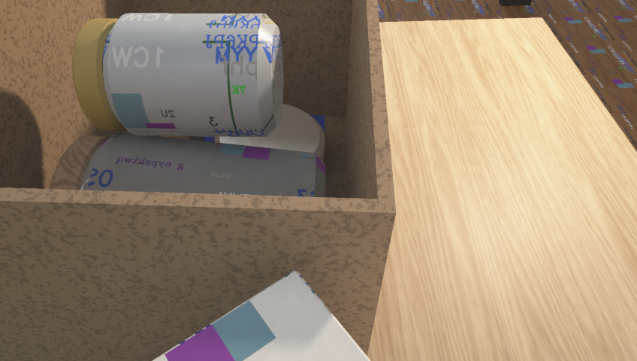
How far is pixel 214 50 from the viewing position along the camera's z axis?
225mm

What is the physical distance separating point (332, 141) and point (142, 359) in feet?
0.948

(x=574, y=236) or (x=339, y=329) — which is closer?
(x=339, y=329)

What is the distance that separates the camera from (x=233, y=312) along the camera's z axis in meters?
0.139

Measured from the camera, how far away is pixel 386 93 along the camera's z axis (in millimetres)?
533

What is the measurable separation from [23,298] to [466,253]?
12.37 inches

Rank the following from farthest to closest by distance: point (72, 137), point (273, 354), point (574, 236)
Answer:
point (574, 236) > point (72, 137) > point (273, 354)

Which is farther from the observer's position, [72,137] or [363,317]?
[72,137]

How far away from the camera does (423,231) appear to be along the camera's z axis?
0.409 m

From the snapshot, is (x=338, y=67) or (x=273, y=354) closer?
(x=273, y=354)

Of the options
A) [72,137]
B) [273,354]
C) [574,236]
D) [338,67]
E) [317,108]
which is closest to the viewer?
[273,354]

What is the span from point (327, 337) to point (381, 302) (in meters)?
0.239

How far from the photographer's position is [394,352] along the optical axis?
339 mm

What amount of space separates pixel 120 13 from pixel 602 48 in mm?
2300

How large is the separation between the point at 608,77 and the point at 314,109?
1.952 meters

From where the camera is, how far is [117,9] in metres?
0.382

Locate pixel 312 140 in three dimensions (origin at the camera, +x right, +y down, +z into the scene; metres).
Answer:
(-0.004, -0.031, 0.364)

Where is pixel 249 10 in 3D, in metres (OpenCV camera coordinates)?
(-0.061, -0.148, 0.415)

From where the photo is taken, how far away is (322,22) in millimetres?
421

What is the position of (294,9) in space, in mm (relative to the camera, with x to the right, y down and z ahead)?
(-21, -148, 413)

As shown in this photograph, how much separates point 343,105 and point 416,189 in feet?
0.390

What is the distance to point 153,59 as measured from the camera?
0.739ft

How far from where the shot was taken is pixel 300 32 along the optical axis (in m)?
0.430
